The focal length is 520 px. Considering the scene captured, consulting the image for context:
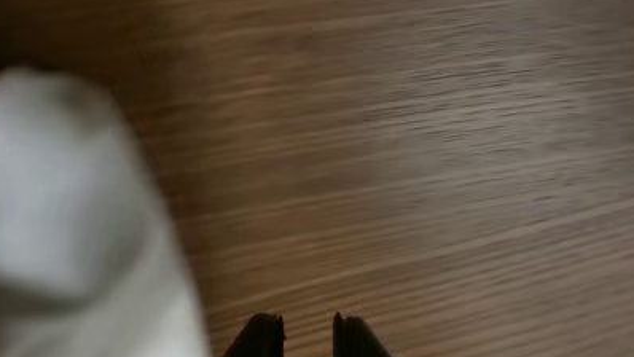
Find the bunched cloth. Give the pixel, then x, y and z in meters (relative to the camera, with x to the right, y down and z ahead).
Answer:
[11,214], at (-0.069, 0.008, 0.116)

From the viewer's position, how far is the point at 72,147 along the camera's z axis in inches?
4.40

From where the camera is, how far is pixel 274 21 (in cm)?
11.1

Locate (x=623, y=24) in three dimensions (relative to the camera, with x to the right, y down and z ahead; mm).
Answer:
(82, -41, 137)

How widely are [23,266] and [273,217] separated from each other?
0.205 ft

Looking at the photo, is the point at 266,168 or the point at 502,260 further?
the point at 502,260

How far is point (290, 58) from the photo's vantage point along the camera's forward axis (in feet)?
0.383

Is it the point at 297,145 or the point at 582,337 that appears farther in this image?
the point at 582,337

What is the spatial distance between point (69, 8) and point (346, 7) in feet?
0.189

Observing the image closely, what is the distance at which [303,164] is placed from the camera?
134mm

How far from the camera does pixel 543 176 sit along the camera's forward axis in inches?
6.34

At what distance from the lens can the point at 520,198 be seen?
16.4 centimetres

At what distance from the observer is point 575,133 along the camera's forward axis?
15.4 centimetres

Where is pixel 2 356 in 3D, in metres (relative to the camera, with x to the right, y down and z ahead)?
(-0.083, 0.047, 0.136)

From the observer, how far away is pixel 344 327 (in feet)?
0.279

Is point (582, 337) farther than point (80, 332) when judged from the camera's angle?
Yes

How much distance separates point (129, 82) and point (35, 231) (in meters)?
0.043
